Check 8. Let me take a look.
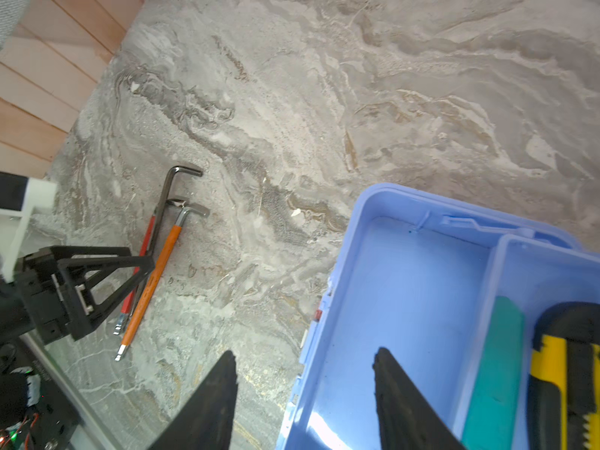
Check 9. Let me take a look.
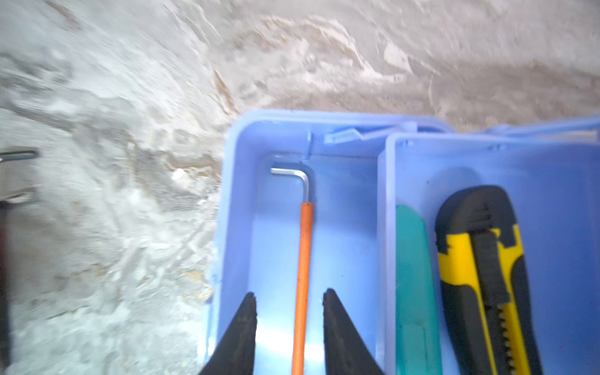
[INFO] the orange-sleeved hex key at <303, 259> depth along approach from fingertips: 7.9cm.
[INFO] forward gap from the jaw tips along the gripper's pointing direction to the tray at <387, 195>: 2.8cm.
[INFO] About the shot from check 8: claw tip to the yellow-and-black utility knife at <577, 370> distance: 15.9cm.
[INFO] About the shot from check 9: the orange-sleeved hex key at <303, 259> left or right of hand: Right.
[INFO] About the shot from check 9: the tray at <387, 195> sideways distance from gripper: Right 5.2cm.
